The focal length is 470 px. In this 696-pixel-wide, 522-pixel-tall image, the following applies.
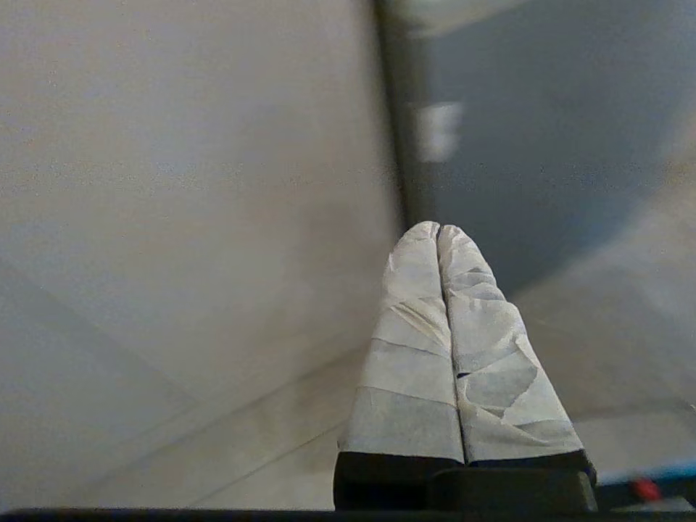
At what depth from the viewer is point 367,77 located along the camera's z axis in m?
0.561

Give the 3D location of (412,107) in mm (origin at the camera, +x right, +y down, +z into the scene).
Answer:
(83, -200, 610)

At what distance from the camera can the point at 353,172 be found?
663mm

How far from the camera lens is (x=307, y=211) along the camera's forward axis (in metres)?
0.688

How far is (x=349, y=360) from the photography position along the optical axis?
1.049m

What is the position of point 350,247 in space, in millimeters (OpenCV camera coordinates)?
(4, -22, 777)

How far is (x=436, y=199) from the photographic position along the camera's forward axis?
0.735 meters

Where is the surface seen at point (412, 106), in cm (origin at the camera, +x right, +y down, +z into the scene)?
(8.4, -20.1, 61.0)

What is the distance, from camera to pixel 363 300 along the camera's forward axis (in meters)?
0.896

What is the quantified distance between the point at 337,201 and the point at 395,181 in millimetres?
95

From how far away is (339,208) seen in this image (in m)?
0.706

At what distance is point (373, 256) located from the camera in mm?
815

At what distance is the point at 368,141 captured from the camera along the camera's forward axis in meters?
0.634
